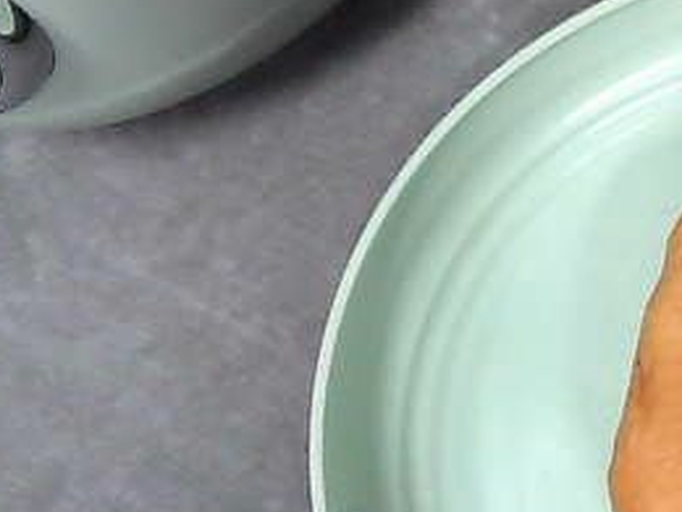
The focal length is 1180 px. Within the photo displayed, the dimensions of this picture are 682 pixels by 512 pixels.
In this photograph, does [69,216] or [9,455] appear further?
[69,216]

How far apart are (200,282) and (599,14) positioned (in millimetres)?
123

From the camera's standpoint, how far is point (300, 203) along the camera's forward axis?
1.022 ft

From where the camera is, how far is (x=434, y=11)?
0.316 metres

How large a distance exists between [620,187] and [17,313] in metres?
0.171

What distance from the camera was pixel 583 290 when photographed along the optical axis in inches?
10.56

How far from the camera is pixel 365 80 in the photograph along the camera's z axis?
31.7cm

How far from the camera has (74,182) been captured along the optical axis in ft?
1.129

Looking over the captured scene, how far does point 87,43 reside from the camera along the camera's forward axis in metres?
0.277

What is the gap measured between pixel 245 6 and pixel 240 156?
0.171ft

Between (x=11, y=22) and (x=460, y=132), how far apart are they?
10.3cm

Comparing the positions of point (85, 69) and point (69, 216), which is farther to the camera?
point (69, 216)

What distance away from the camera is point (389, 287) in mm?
270

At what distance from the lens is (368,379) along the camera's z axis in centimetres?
26.6

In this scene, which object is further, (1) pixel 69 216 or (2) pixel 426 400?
(1) pixel 69 216

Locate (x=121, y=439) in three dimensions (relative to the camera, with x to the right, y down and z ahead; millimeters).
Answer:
(-57, 48, 307)

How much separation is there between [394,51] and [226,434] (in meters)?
0.110

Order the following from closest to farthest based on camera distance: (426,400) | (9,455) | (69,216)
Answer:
(426,400)
(9,455)
(69,216)

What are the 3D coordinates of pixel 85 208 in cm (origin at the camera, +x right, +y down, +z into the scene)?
(-7.3, -1.4, 33.9)

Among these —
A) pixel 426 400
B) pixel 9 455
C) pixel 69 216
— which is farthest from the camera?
pixel 69 216

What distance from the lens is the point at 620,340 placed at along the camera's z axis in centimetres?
26.2

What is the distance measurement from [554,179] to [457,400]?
0.056 metres

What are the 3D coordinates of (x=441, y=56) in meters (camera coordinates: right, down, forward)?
(0.026, -0.052, 0.310)
